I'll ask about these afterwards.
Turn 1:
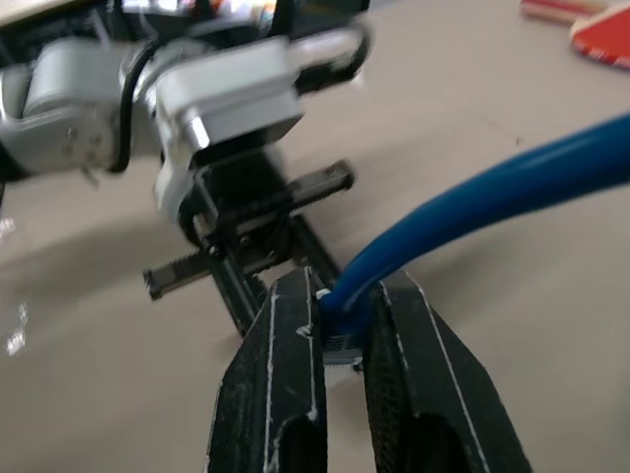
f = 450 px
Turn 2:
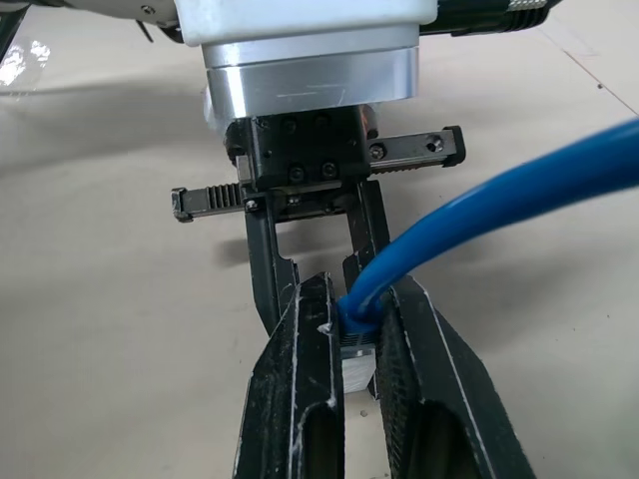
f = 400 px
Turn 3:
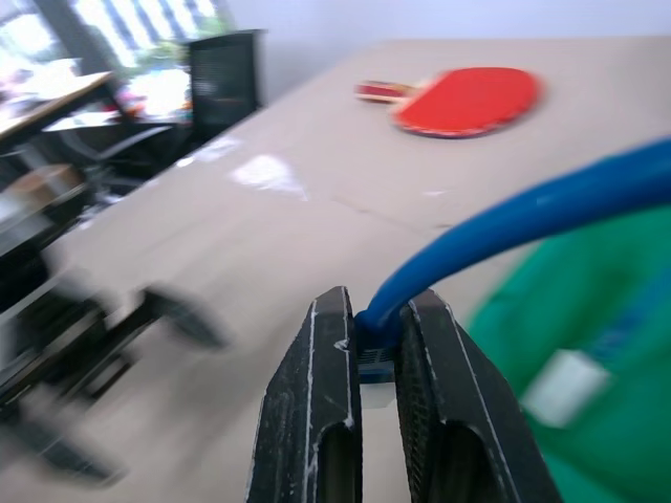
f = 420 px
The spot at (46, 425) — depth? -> 18.5 cm
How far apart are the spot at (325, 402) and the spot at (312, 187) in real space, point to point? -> 41.6 cm
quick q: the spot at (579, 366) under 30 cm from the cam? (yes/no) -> yes
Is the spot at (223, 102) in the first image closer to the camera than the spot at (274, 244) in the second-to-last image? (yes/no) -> no
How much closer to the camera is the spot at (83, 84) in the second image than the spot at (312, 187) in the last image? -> 21.4 cm
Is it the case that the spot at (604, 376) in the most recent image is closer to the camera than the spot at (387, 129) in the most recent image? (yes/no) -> yes
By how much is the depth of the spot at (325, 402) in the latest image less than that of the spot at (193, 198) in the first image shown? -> 13.4 cm
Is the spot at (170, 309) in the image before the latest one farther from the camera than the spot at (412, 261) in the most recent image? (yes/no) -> yes
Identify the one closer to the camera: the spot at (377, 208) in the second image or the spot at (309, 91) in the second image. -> the spot at (309, 91) in the second image
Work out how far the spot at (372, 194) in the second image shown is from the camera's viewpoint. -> 13.1 cm
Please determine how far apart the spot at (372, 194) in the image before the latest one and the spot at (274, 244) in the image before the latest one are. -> 3.7 cm
